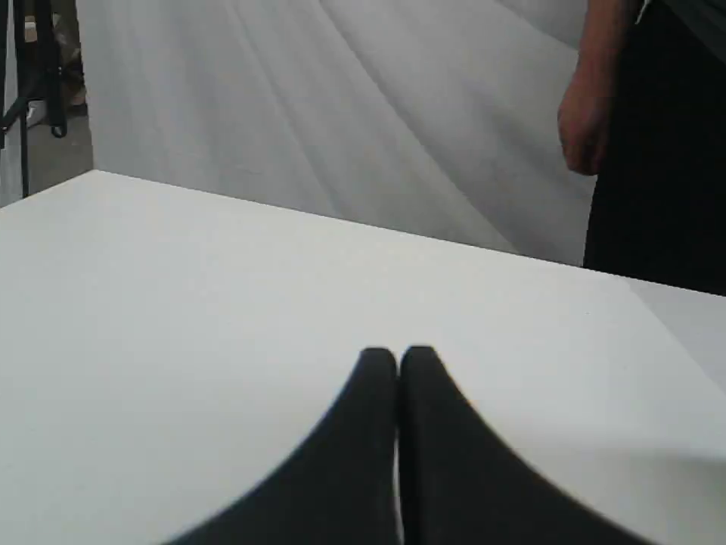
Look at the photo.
Q: Say the depth of pixel (177, 148). In inches, please. A rough figure will do. Number only.
A: 41
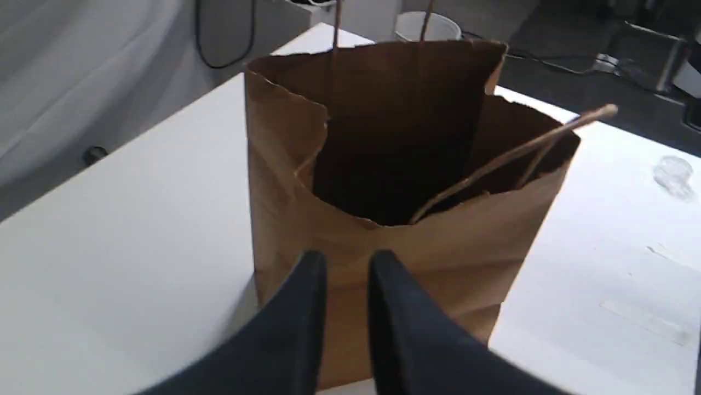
Q: Say the depth of pixel (697, 255). In inches, please. A rough figure will do. Number only.
A: 23
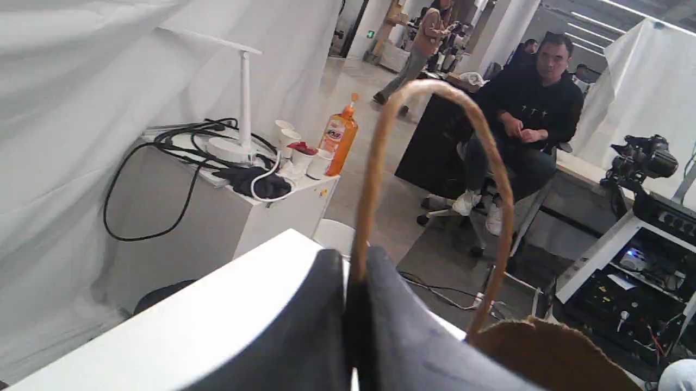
Q: Say the depth of pixel (132, 130). In inches, please. A rough figure will do. Number only.
A: 51
